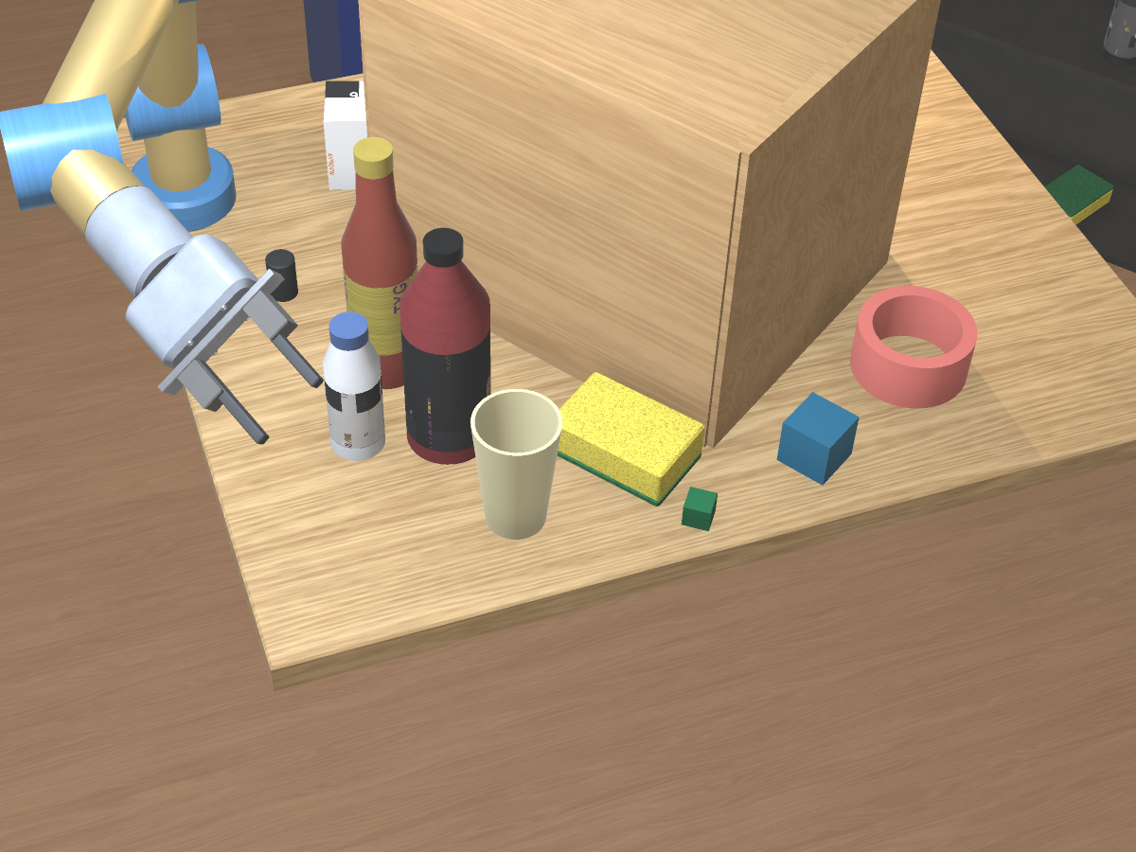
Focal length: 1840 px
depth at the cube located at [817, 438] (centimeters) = 147
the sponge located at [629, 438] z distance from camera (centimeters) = 147
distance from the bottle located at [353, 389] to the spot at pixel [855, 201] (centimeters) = 44
